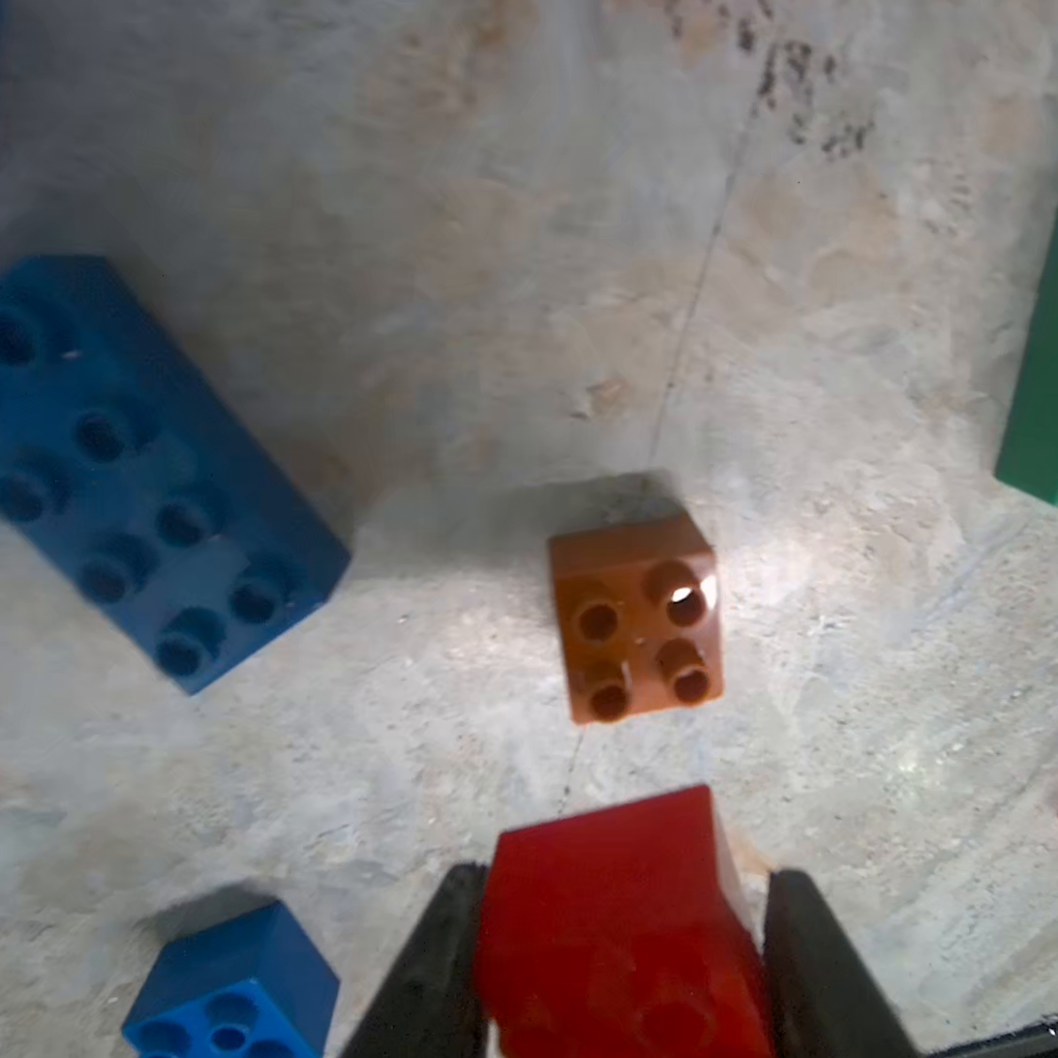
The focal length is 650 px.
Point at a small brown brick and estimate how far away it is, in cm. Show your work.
Location: (634, 619)
Edges: (559, 630), (719, 606)
Size in pixels = √((719 − 559)² + (630 − 606)²) = 162 px
Actual size ≈ 3.0 cm
Distance = focal length × actual size ÷ size in pixels = 650 × 3.0 ÷ 162 = 12.0 cm
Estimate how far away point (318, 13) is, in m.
0.104
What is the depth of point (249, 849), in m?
0.155
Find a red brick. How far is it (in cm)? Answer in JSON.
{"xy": [610, 933], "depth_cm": 8.2}
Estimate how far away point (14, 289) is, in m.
0.093
